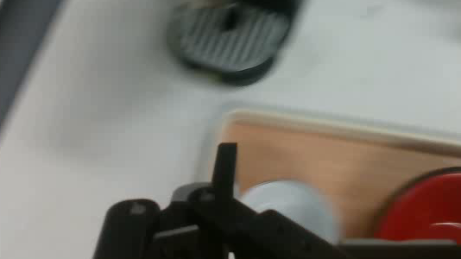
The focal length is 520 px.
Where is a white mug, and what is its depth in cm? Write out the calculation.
Pixel: (285, 205)
Endpoints: (254, 186), (338, 221)
Size in the image = sqrt((338 - 254)^2 + (221 - 186)^2) = 91 px
True size: about 7.9 cm
Distance = focal length * true size / size in the image = 520 * 7.9 / 91 = 45.1 cm
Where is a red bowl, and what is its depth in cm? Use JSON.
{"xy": [436, 215], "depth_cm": 45.0}
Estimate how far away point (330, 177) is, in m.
0.480
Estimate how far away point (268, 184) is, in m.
0.463
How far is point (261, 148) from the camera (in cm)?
49.3
